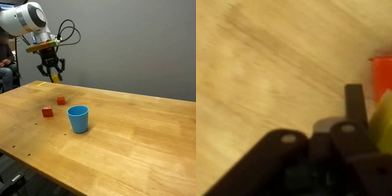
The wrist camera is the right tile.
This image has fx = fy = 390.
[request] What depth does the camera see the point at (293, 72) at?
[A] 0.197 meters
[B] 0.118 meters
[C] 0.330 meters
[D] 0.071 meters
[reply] C
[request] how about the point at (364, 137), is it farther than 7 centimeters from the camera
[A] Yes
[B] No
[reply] A
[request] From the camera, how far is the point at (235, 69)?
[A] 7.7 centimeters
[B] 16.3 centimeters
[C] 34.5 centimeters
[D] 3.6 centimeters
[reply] C
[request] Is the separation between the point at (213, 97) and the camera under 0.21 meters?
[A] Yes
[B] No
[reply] B
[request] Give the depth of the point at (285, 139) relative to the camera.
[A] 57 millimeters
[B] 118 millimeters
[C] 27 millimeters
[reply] B
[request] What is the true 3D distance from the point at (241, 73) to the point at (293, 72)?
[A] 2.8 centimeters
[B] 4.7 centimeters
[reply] B
